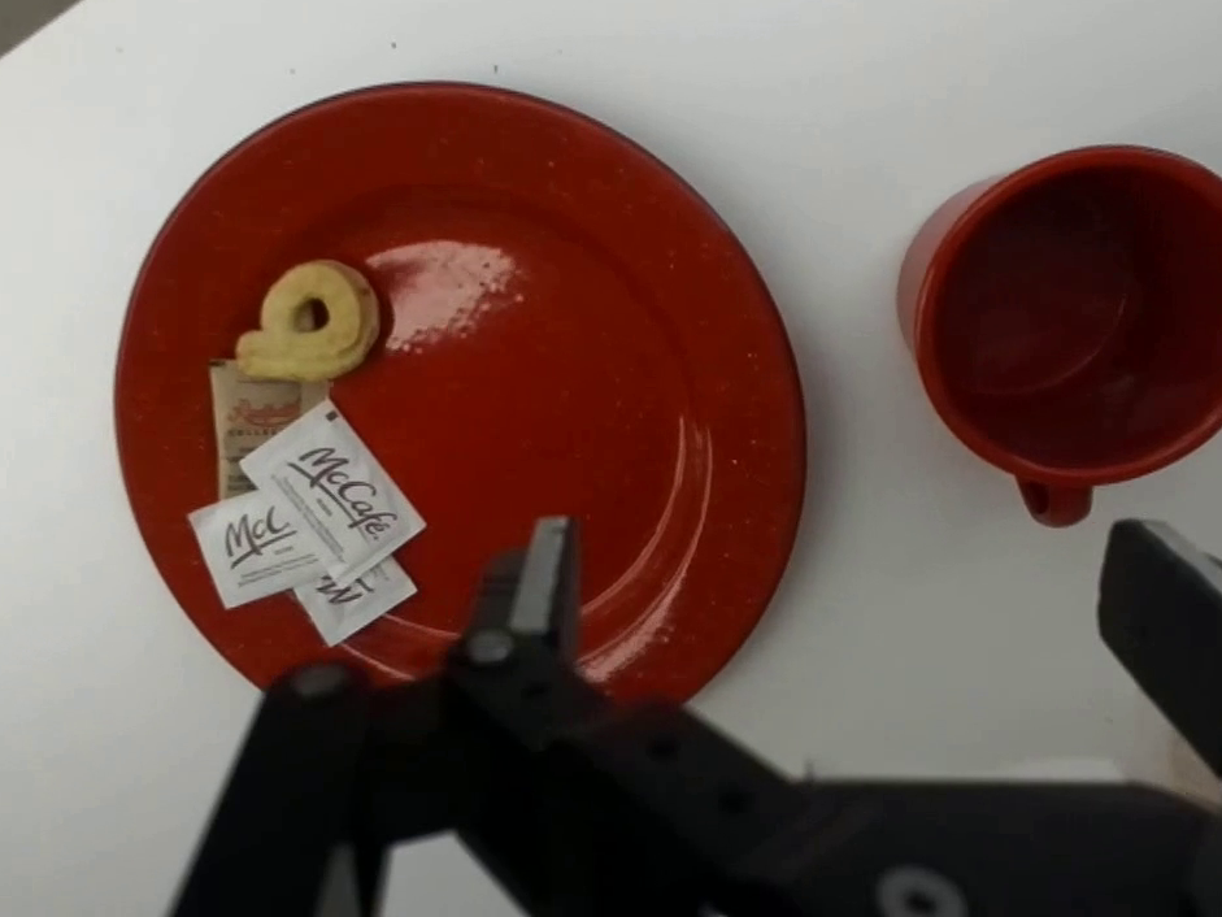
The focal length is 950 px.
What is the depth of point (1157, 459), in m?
0.275
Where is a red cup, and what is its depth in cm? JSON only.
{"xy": [1091, 269], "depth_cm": 33.5}
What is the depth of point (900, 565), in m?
0.377
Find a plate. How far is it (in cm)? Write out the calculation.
Location: (572, 386)
Opposite edges: (116, 375), (800, 400)
Apparent size = sqrt((800 - 116)^2 + (400 - 375)^2) = 684 px
Physical size: about 25.5 cm
Depth = focal length * physical size / apparent size = 950 * 25.5 / 684 = 35.4 cm
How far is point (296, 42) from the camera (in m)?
0.342
